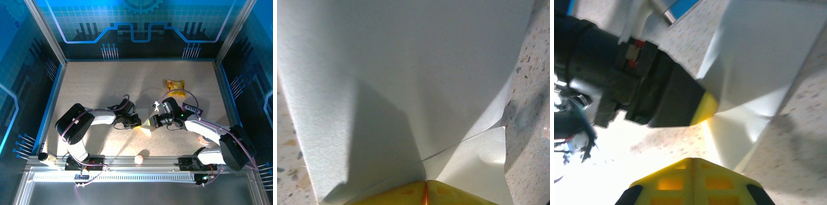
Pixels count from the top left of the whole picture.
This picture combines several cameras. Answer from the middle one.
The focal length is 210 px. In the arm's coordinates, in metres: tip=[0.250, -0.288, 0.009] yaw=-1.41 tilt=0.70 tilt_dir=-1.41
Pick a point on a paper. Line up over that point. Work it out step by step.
Paper: pixel (411, 69)
Spot straight below the gripper: (423, 190)
Gap right in the picture ≈ -0.005 m
Gap up in the picture ≈ 0.057 m
Picture right, in the arm's axes = (cos(yaw), sin(yaw)) = (cos(-1.41), sin(-1.41)) = (0.160, -0.987)
Picture up, in the arm's axes = (-sin(yaw), cos(yaw)) = (0.987, 0.160)
Move = gap right × picture right + gap up × picture up = -0.005 × (0.160, -0.987) + 0.057 × (0.987, 0.160) = (0.055, 0.014) m
Target = tip + move = (0.250, -0.288) + (0.055, 0.014) = (0.305, -0.274) m
Length of the move = √(0.055² + 0.014²) = 0.057 m
Lined up to begin with (within 0.02 m)? 0.057 ≥ 0.02, so no
